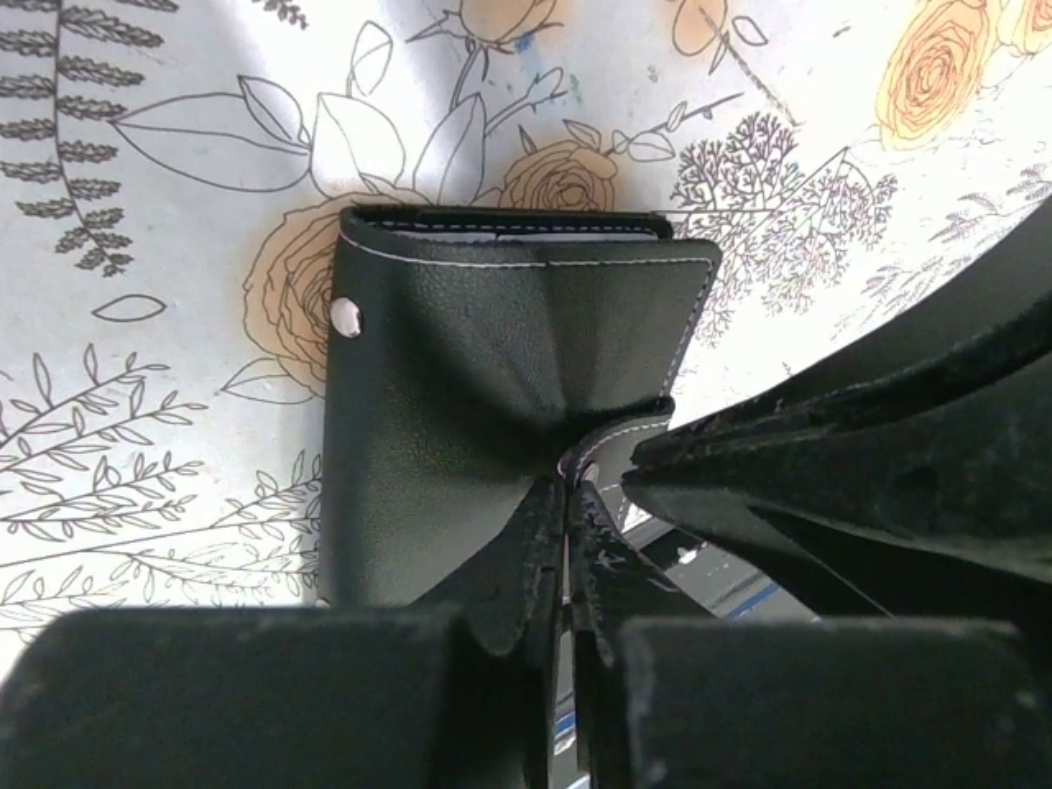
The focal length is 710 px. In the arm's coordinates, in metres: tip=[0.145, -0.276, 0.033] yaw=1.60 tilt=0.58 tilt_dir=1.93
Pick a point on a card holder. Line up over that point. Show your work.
Card holder: at (525, 311)
Where the gripper would land: (541, 463)
Gap right in the image ≈ -0.003 m
Gap up in the image ≈ 0.040 m
Image right, in the arm's axes = (cos(yaw), sin(yaw)) = (cos(1.60), sin(1.60)) = (-0.029, 1.000)
Image up, in the arm's axes = (-sin(yaw), cos(yaw)) = (-1.000, -0.029)
Move = gap right * image right + gap up * image up = -0.003 * (-0.029, 1.000) + 0.040 * (-1.000, -0.029) = (-0.040, -0.004) m
Target = tip + move = (0.145, -0.276) + (-0.040, -0.004) = (0.105, -0.280) m
Length of the move = sqrt((-0.040)^2 + (-0.004)^2) = 0.040 m
Lined up before moving (within 0.02 m)? 0.040 >= 0.02, so no
